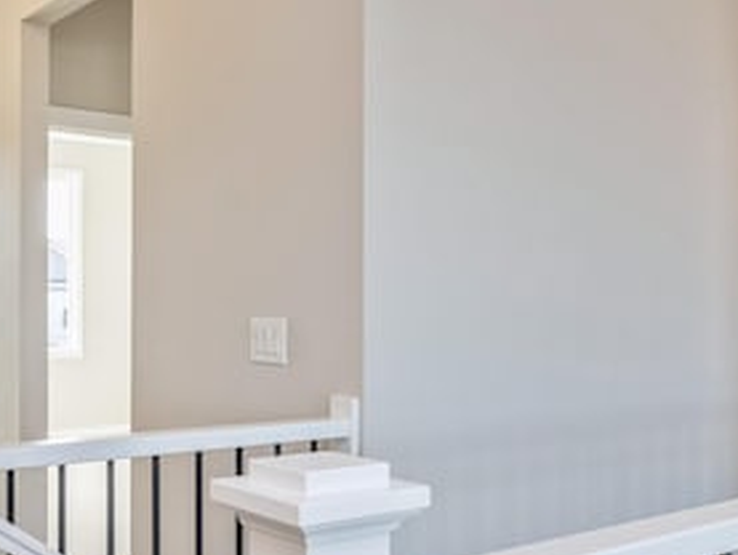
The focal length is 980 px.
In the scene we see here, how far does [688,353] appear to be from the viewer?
306cm

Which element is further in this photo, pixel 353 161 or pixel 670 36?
pixel 670 36

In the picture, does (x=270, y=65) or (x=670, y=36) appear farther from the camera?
(x=670, y=36)

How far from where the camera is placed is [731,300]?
10.6 ft

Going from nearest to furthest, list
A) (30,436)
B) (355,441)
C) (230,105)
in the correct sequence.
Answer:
(355,441)
(230,105)
(30,436)

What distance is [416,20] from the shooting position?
7.93ft

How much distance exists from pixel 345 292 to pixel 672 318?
3.93ft

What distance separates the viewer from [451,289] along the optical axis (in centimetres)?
245

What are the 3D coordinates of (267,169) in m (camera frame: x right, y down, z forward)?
(-0.27, -0.28, 2.59)

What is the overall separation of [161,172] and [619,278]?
1411mm

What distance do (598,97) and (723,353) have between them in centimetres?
97

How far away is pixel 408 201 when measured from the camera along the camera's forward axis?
7.80 ft

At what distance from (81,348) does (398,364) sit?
4.65 meters

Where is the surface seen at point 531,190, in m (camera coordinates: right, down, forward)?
(0.43, -0.23, 2.64)

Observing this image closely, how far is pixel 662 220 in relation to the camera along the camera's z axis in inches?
118

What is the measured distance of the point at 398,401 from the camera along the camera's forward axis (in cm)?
233

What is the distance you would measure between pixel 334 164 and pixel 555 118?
0.70m

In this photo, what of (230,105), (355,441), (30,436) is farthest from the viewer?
(30,436)

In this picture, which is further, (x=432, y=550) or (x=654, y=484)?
(x=654, y=484)

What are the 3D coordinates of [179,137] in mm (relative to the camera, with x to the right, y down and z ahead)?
(-567, -418, 2937)

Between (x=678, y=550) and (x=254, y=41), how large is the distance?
1950 millimetres

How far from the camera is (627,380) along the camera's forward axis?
113 inches

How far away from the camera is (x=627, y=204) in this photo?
114 inches
